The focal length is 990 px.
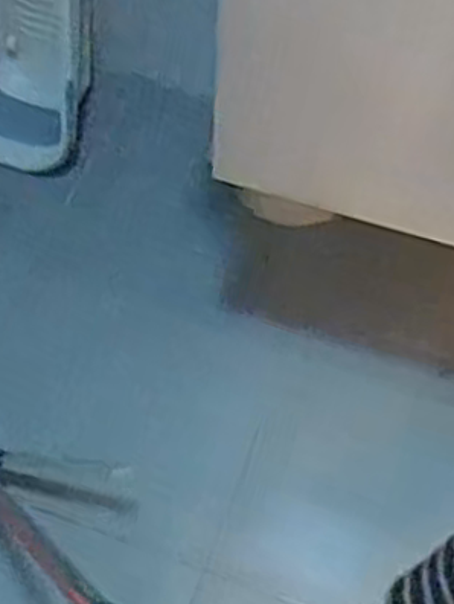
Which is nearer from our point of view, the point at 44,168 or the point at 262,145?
the point at 262,145

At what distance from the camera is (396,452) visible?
1.389 meters

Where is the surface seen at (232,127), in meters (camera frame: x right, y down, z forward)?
(0.004, -0.161, 0.937)

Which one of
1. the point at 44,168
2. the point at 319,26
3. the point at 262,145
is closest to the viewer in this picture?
the point at 319,26

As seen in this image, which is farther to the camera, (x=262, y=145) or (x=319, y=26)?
(x=262, y=145)

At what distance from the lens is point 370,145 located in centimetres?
90.6

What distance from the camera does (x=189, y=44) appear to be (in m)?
1.405

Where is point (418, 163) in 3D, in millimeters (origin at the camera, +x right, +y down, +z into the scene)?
(170, -121, 904)

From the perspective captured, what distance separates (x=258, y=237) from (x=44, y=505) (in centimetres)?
49.4

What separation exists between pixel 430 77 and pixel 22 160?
2.693 feet

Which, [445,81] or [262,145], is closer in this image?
[445,81]

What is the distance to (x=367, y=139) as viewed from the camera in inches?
35.48

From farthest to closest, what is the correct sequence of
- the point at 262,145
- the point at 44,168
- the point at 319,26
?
the point at 44,168 → the point at 262,145 → the point at 319,26

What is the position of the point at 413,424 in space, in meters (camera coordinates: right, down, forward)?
(0.258, 0.171, 1.373)

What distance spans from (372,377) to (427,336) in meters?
0.107

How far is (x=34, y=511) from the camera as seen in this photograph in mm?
1182

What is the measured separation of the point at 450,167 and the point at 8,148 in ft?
2.673

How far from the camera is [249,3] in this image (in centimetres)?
83.5

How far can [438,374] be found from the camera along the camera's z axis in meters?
1.358

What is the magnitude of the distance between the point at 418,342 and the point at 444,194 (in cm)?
53.8

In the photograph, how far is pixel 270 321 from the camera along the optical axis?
1.452m

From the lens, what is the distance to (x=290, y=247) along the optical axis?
1.417 m

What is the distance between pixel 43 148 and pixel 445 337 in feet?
2.157
